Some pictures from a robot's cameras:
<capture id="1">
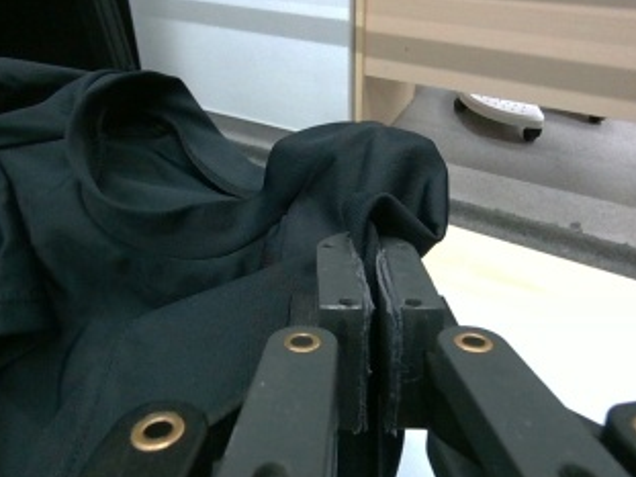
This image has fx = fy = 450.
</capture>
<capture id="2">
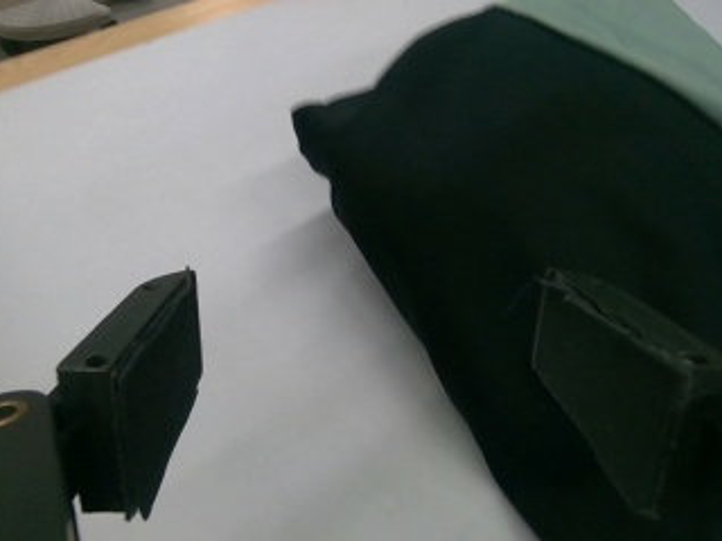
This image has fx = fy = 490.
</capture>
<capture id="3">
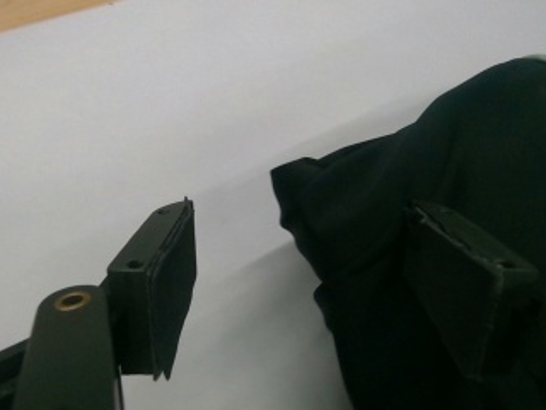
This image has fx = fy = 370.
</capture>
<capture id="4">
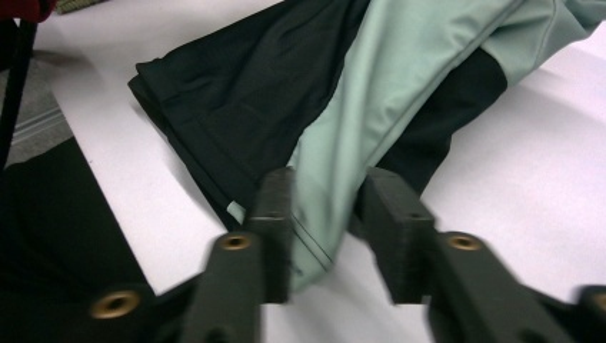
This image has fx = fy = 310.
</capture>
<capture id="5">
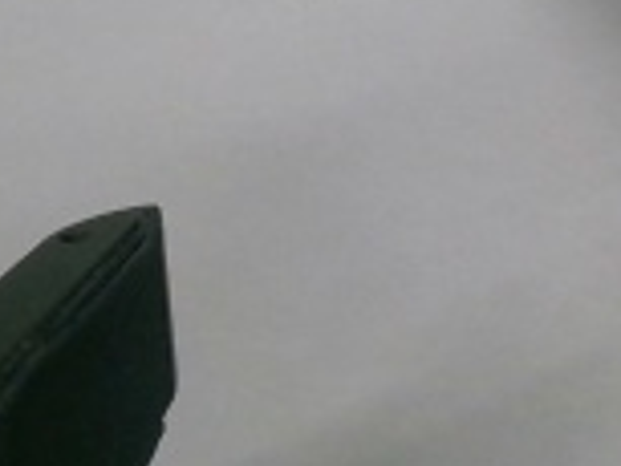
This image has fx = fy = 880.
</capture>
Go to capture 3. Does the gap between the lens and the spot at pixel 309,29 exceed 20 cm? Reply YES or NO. YES
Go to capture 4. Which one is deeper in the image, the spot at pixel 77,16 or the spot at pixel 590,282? the spot at pixel 77,16
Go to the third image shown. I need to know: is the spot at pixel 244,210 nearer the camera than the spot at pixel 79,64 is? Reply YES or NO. YES
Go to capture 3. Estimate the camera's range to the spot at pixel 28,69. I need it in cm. 22.1 cm
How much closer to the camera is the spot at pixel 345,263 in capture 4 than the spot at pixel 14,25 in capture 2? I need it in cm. 131.2 cm
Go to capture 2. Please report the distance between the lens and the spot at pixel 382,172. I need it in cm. 18.0 cm
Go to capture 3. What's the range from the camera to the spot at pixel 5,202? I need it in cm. 17.1 cm
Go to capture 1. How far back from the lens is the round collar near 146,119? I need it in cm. 21.5 cm
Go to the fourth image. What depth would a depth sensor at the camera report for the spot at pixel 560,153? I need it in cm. 17.5 cm
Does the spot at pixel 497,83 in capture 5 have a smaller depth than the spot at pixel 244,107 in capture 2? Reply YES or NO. YES
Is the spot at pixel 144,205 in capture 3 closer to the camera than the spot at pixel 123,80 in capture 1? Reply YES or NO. YES
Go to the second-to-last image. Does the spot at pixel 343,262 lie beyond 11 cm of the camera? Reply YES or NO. YES
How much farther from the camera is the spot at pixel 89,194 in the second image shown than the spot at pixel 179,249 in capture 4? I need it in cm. 10.1 cm
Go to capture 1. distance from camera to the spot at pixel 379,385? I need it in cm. 8.4 cm
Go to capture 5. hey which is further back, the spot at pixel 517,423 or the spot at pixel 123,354 the spot at pixel 517,423
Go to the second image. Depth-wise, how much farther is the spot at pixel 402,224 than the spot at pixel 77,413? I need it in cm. 11.4 cm
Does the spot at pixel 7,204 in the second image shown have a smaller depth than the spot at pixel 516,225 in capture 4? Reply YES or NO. NO
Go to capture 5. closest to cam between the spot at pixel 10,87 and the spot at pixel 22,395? the spot at pixel 22,395
